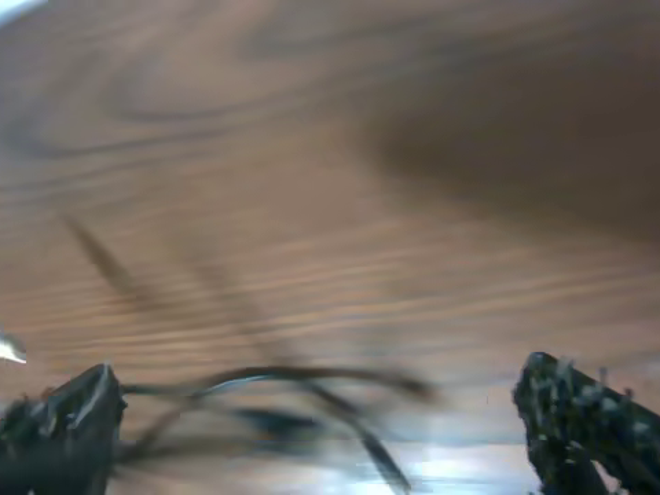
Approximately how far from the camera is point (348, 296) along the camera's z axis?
228 millimetres

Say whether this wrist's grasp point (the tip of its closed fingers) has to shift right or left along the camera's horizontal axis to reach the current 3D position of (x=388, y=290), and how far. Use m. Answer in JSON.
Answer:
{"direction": "right", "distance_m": 0.033}

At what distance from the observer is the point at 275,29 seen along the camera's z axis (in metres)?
0.258

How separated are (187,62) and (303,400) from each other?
214 millimetres

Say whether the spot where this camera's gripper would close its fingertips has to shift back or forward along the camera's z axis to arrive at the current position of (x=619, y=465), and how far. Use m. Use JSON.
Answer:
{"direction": "back", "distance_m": 0.020}

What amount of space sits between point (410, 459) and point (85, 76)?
1.037 feet

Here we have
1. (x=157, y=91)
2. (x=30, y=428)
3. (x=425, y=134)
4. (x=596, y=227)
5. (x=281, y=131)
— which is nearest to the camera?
(x=30, y=428)

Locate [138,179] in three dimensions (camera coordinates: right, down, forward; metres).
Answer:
(-0.122, -0.043, 0.278)

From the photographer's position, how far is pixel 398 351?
0.714 feet

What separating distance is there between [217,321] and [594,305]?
185 mm

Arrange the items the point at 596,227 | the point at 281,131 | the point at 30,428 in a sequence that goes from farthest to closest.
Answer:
the point at 281,131, the point at 596,227, the point at 30,428

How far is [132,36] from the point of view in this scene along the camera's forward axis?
0.958ft

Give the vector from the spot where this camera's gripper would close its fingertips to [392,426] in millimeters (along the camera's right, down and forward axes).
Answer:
(35, 51, 120)

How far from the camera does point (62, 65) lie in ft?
1.018

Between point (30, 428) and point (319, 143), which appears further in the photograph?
point (319, 143)

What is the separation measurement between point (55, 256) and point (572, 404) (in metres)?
0.313

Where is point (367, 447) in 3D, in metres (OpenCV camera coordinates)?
(0.018, 0.097, 0.217)

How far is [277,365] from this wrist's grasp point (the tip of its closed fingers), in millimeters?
146

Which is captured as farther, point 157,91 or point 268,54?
point 157,91

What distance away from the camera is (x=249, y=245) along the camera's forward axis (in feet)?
0.815

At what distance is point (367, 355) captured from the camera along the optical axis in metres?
0.222

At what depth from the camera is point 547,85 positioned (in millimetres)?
209

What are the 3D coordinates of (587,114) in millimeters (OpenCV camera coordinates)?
(115, -59, 203)

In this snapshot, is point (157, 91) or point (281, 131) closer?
point (281, 131)

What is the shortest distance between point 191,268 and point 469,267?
154mm

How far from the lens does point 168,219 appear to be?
267 mm

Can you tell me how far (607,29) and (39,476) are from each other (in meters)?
0.257
